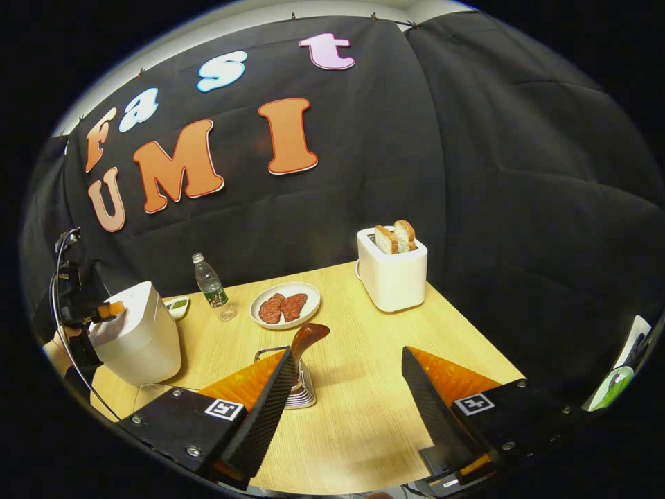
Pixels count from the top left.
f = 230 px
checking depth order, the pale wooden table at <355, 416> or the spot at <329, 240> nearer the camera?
The pale wooden table at <355, 416>
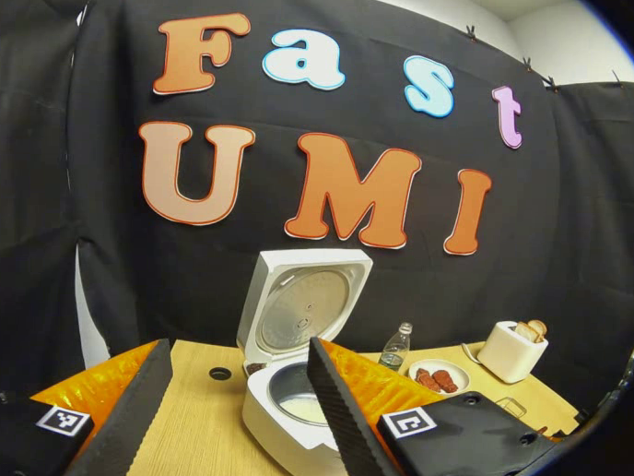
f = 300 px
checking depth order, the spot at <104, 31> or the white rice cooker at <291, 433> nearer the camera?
The white rice cooker at <291, 433>
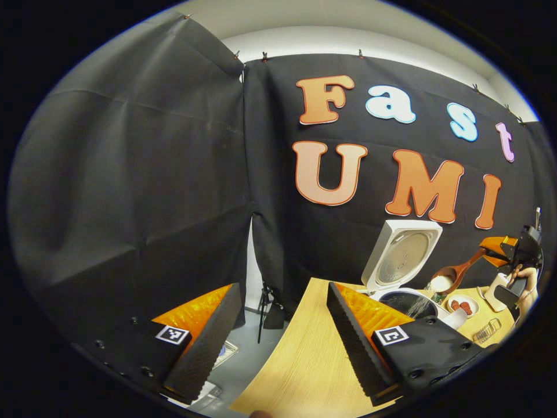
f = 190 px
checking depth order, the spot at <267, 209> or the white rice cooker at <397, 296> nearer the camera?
The white rice cooker at <397, 296>
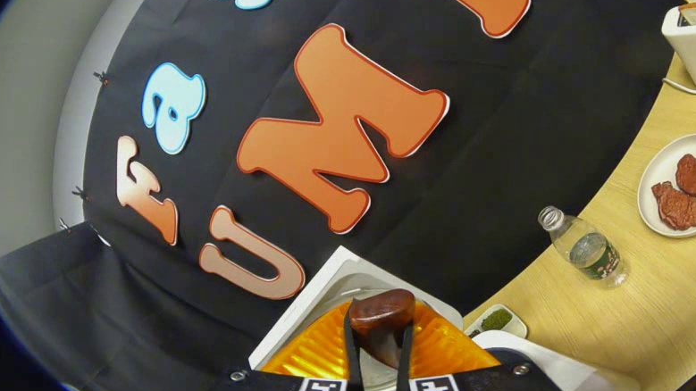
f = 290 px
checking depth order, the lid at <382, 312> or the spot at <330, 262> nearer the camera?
The lid at <382, 312>
